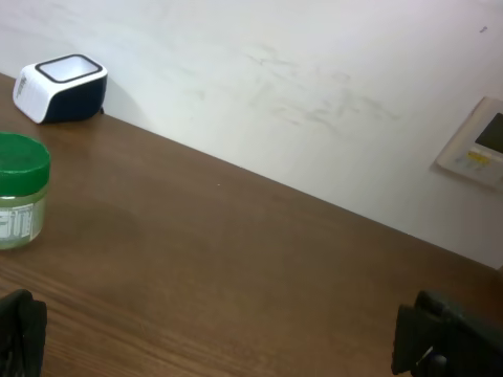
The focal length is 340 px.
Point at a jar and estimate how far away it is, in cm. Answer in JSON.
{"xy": [4, 158], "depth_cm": 26.7}
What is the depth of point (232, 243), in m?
0.425
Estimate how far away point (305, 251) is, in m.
0.469
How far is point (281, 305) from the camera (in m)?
0.363
